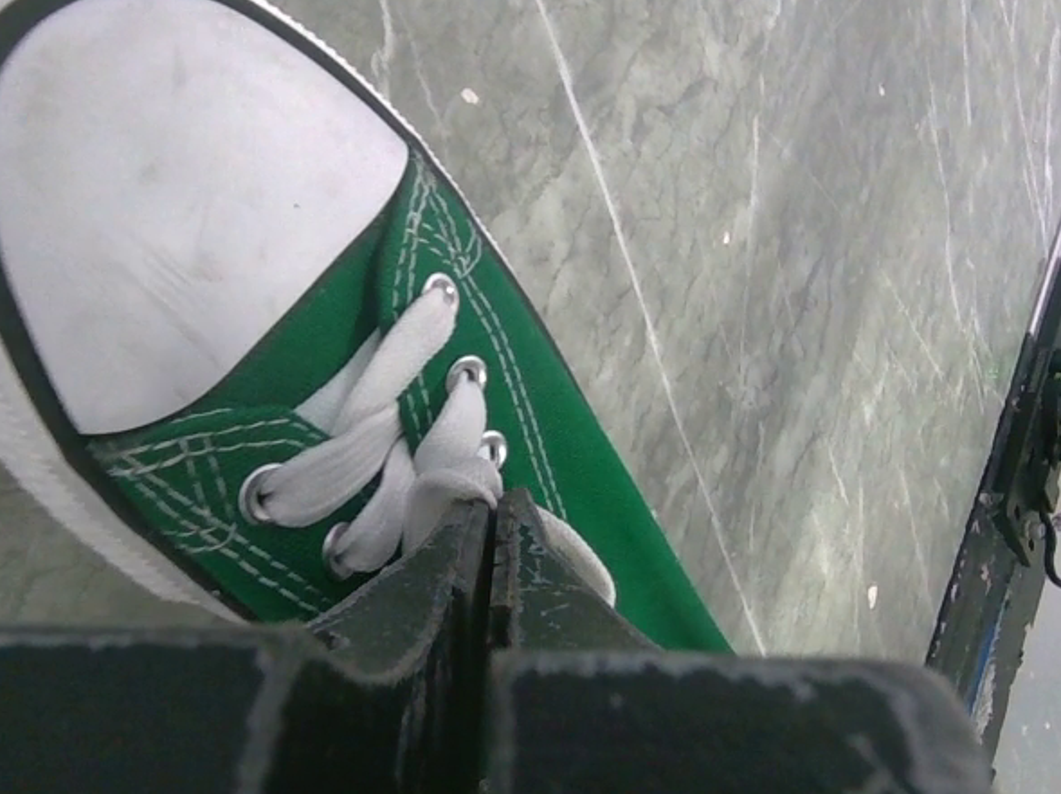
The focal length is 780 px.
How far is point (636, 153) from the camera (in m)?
0.227
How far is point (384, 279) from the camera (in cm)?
12.9
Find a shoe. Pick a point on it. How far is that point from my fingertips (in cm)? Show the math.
Where the fingertips would meet: pixel (497, 498), depth ≈ 14.9 cm
Shoe: pixel (236, 337), depth ≈ 10.9 cm
Forward = object depth - fingertip depth = 10.9 - 14.9 = -4.0 cm
Right of the fingertips ≈ -3.5 cm
Down from the fingertips ≈ -2.7 cm
Total distance = √(forward² + right² + down²) = √((-4.0)² + (-3.5)² + (-2.7)²) = 6.0 cm
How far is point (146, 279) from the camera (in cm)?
10.2
